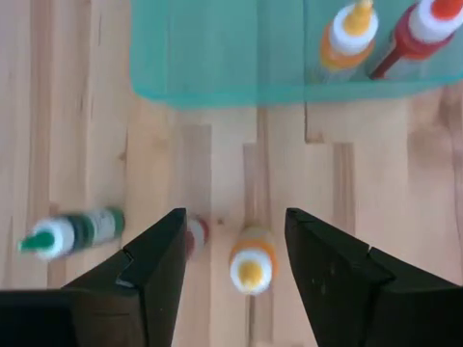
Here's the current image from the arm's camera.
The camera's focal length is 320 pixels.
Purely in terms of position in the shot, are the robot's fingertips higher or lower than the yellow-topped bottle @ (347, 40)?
Lower
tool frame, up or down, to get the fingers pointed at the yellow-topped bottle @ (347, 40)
Up
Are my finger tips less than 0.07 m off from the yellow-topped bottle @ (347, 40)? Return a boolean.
False
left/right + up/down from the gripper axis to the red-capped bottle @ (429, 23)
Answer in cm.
Right 11.8 cm / up 7.4 cm
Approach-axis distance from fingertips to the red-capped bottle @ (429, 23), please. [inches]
4.3 in
